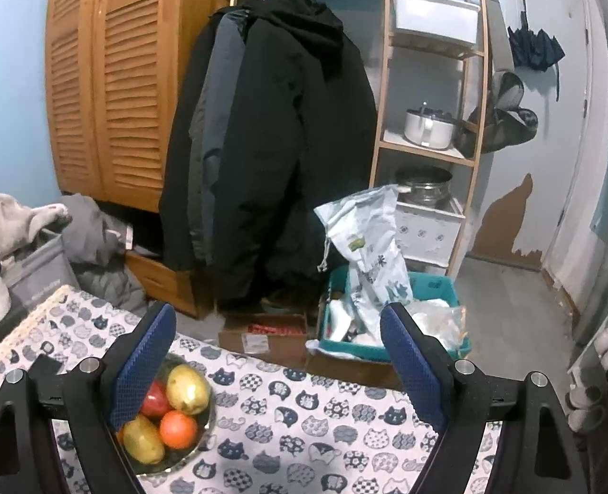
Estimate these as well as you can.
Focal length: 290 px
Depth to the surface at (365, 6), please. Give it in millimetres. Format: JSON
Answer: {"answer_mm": 756}
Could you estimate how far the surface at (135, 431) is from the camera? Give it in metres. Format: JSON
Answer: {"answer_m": 0.303}
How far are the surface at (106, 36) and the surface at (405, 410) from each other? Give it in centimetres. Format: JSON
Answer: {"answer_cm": 120.8}
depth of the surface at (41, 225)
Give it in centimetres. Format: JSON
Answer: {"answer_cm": 58.3}
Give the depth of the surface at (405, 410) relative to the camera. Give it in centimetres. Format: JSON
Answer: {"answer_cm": 42.2}
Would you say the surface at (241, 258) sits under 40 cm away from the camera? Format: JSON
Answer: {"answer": false}
